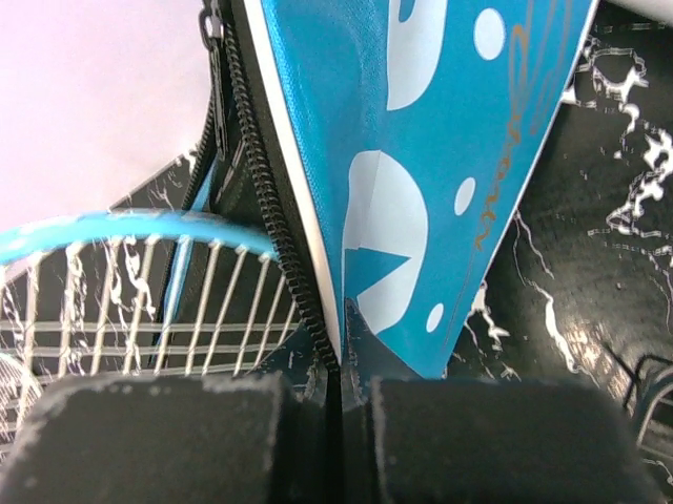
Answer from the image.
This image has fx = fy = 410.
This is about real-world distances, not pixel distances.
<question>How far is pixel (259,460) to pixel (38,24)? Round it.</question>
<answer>Around 33 cm.</answer>
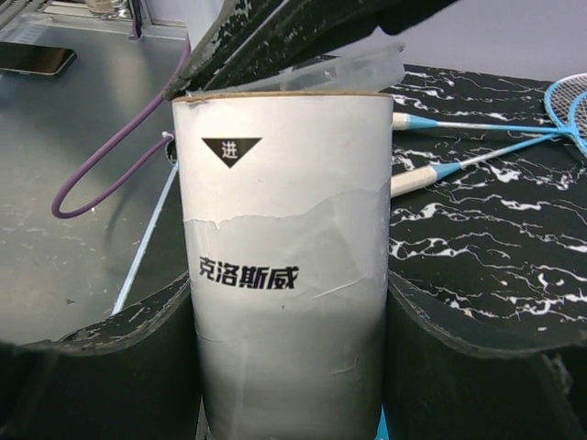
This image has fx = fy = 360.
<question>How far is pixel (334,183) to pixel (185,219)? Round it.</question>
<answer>Around 4 cm.</answer>
